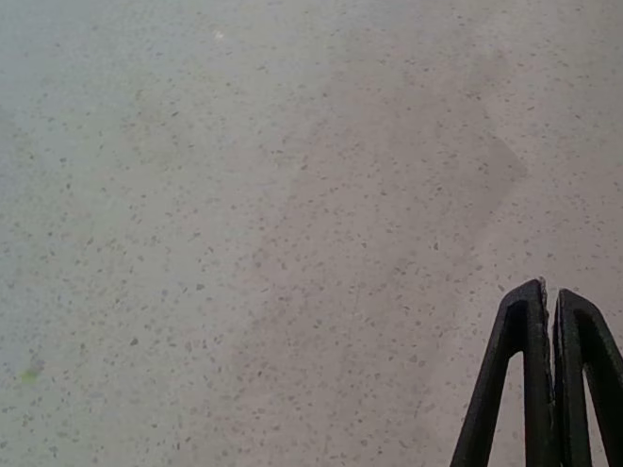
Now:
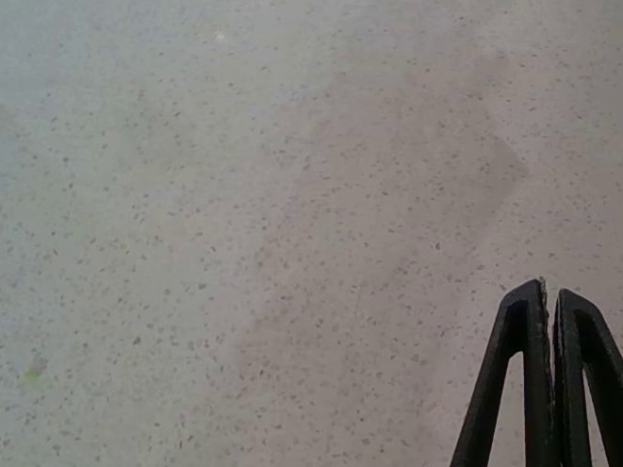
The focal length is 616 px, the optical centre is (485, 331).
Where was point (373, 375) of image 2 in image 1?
[371, 376]
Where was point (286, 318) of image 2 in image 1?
[284, 319]
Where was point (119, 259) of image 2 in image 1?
[116, 260]
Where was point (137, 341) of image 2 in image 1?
[134, 342]
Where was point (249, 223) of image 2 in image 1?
[247, 223]
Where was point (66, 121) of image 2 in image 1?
[63, 121]
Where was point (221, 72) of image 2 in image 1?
[219, 71]
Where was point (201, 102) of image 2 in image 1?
[198, 102]
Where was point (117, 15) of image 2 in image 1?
[114, 15]
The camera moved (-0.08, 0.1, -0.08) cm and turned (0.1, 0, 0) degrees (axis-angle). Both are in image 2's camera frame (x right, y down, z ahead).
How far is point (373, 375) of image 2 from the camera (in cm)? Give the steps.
Match in image 1: (371, 376)
Lens distortion: small
With the camera's turn undone = (371, 376) rotated by (-0.1, 0, 0) degrees = (371, 377)
Parallax in x = 371 - 373 = -2 px, too small to triangulate
Depth by eye ~ 30.2 cm
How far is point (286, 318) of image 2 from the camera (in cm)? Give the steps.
Match in image 1: (284, 319)
Lens distortion: small
With the camera's turn undone = (284, 319) rotated by (-0.1, 0, 0) degrees = (284, 320)
Parallax in x = 284 - 286 = -2 px, too small to triangulate
Depth by eye ~ 31.4 cm
